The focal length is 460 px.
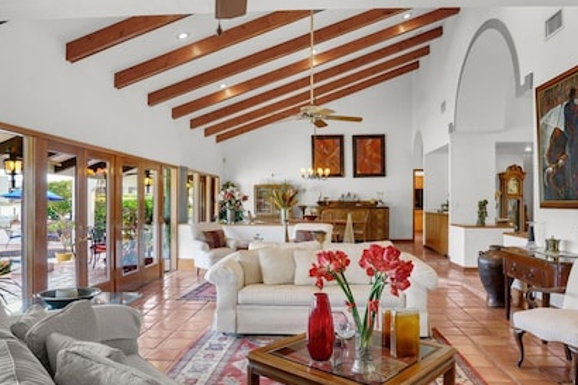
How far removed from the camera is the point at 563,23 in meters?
4.33

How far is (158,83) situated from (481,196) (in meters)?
5.55

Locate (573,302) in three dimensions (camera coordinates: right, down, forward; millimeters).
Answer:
(2234, 861, 3686)

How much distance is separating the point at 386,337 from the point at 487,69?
600cm

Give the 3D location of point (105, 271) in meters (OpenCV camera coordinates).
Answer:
(-2.33, 0.99, 5.88)

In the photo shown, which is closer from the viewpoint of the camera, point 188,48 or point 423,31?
point 188,48

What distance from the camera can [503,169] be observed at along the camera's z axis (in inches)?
504

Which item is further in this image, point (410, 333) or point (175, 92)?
point (175, 92)

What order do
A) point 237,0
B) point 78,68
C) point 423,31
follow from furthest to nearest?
point 423,31 > point 78,68 > point 237,0

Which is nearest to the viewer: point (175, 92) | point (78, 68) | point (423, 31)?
point (78, 68)

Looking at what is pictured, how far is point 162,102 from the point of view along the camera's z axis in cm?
713

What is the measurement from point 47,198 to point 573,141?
5.08 m

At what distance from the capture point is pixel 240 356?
3.74 meters

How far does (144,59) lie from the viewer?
231 inches

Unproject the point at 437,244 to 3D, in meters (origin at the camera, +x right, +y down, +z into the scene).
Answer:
(3.09, 1.07, 9.67)

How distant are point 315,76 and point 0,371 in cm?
881

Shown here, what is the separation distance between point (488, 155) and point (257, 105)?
15.0 ft

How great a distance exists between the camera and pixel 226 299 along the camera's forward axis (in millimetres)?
4205

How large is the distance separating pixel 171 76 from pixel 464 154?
4.97m

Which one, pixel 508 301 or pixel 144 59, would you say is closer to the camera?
pixel 508 301

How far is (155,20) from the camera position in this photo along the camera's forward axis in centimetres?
458

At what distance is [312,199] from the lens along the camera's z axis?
12435 mm

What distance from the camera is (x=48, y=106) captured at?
452cm
